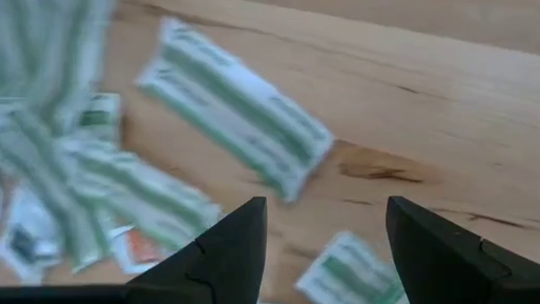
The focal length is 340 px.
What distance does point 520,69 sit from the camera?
10.4 centimetres

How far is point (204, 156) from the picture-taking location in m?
0.154

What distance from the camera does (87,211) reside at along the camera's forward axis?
0.597 ft

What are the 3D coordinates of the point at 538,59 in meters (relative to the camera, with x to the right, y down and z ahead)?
(0.086, -0.030, 0.101)

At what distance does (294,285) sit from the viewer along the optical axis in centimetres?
14.7

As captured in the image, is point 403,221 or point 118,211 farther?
point 118,211

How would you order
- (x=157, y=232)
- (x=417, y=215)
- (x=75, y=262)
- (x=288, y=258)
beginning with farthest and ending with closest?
(x=75, y=262) > (x=157, y=232) > (x=288, y=258) > (x=417, y=215)

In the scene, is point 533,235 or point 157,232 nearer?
point 533,235

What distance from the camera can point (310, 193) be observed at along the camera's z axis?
0.454 ft

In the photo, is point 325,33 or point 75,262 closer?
point 325,33

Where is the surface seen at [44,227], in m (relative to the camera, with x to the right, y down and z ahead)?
(-0.124, 0.042, 0.197)

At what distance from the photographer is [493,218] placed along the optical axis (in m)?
0.114

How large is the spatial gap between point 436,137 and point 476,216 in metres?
0.032

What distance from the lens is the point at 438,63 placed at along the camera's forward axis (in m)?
0.113

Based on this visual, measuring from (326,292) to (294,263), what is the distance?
18 millimetres

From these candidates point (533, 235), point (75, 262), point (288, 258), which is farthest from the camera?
point (75, 262)

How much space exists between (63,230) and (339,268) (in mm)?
150

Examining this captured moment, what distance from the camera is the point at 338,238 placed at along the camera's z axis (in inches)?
5.37

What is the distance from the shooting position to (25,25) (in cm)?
17.9

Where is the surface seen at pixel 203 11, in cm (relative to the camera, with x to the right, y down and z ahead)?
(-2.7, -5.9, 14.3)

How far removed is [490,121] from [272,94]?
0.262 feet

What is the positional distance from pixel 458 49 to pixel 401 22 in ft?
0.070

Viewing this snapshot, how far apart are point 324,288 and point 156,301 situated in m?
0.113
